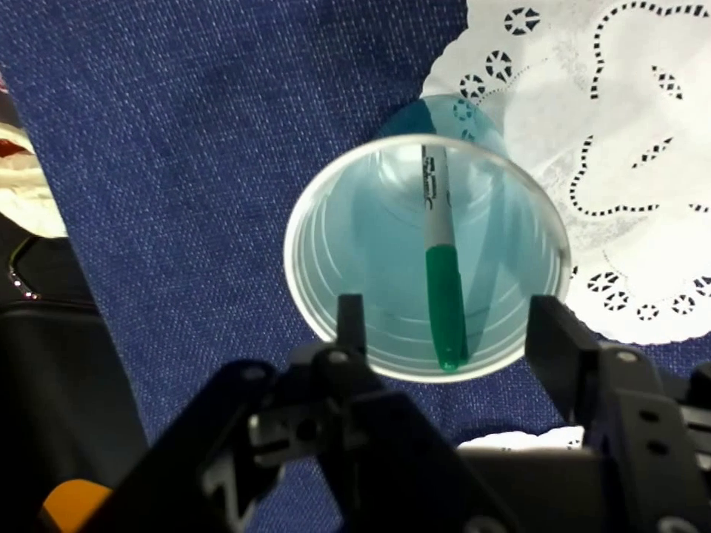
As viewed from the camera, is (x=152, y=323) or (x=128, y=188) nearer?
(x=128, y=188)

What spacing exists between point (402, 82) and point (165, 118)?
0.435 ft

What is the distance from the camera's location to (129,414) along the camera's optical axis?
84.5 centimetres

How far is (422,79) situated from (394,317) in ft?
0.40

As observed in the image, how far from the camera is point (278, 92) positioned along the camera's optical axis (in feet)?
0.93

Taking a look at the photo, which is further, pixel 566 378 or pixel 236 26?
pixel 236 26

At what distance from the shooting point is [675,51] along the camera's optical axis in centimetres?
24.5

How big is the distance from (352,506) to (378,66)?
221 millimetres

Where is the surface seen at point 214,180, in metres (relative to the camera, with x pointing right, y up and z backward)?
(-0.082, 0.050, -0.314)

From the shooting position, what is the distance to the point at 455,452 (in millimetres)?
89

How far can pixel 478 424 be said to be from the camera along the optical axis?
379 mm

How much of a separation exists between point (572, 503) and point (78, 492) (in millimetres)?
1120

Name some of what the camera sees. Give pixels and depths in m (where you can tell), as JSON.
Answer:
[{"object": "cup", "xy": [341, 244]}, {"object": "green marker", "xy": [445, 296], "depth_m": 0.208}]

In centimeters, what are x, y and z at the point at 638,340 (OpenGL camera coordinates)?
(16.3, -4.3, -31.7)

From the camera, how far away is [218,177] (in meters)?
0.31

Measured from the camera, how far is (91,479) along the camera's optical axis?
95.4 cm

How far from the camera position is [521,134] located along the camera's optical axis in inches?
10.75

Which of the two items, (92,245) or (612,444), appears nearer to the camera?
(612,444)
